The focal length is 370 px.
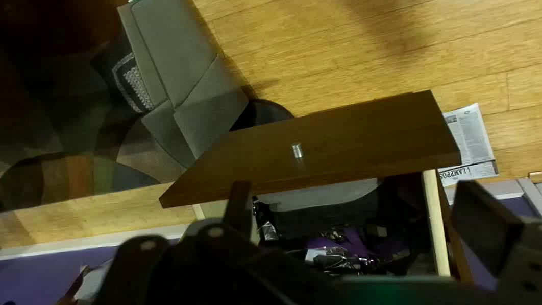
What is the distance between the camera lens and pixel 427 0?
1.158m

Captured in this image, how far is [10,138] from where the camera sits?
1.776 metres

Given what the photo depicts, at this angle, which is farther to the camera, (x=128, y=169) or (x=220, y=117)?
(x=128, y=169)

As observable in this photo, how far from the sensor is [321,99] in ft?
4.526

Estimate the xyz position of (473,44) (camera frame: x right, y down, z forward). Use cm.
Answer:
(64.6, -34.6, 118.3)

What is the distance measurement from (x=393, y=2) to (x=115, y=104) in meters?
1.130

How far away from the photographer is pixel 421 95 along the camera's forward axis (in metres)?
0.552

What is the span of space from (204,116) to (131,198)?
2.286ft

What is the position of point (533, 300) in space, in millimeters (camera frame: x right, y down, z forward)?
(56, 31, 78)

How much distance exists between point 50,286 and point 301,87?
1.522 metres

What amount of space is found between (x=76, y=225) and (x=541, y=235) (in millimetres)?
2183

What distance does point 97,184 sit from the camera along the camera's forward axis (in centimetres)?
178.6

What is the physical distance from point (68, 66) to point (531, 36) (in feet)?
5.444

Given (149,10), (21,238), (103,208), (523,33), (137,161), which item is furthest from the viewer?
(21,238)

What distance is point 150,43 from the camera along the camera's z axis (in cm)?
135.6

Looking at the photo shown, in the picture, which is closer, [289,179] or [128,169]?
[289,179]

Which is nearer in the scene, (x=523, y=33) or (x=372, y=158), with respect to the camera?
(x=372, y=158)

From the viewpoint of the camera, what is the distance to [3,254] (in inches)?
85.63

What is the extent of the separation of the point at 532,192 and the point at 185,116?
124.2 cm

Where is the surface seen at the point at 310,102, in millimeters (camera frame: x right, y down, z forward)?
(148, -187, 1396)

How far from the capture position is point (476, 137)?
51.52 inches

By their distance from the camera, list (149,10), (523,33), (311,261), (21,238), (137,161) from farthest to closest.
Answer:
(21,238), (137,161), (149,10), (523,33), (311,261)

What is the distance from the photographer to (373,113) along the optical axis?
53.4cm
